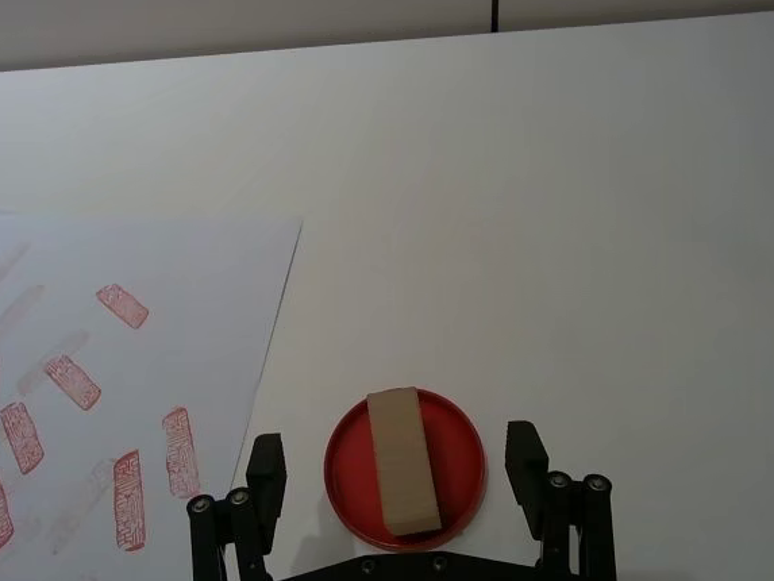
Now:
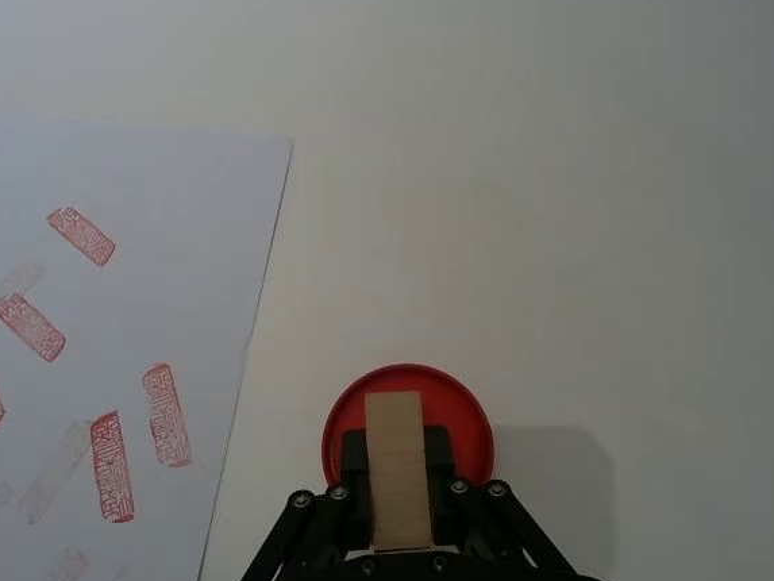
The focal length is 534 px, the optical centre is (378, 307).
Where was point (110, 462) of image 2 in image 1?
[128, 496]
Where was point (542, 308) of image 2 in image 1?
[522, 344]
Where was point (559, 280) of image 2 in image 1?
[538, 318]
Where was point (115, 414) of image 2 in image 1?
[136, 452]
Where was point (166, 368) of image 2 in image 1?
[184, 411]
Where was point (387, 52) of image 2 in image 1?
[381, 146]
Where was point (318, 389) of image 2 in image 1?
[316, 425]
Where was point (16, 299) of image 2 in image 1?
[64, 360]
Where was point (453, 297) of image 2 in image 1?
[439, 339]
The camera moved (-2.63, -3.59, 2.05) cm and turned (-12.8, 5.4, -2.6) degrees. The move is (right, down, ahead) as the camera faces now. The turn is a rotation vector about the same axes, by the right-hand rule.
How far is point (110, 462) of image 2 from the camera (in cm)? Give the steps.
Same point in image 1: (128, 496)
Lens distortion: small
Without the rotation = (128, 496) rotated by (12.8, -5.4, 2.6) degrees = (72, 363)
Parallax in y = 363 - 462 = -99 px
Pixels from centre = 363 - 307 = 56 px
Depth = (focal length · move down - pixels from centre · move ahead) / parallax = (534 · (-3.59) - 56 · 2.05) / (-99) = (-1917.06 - 114.8) / (-99) = -2031.86 / (-99) = 20.5 cm
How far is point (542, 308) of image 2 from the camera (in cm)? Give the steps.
Same point in image 1: (522, 344)
Lens distortion: small
Without the rotation = (522, 344) rotated by (12.8, -5.4, 2.6) degrees = (471, 230)
Parallax in y = 230 - 308 = -78 px
Pixels from centre = 230 - 307 = -77 px
Depth = (focal length · move down - pixels from centre · move ahead) / parallax = (534 · (-3.59) - (-77) · 2.05) / (-78) = (-1917.06 - (-157.85)) / (-78) = -1759.21 / (-78) = 22.6 cm
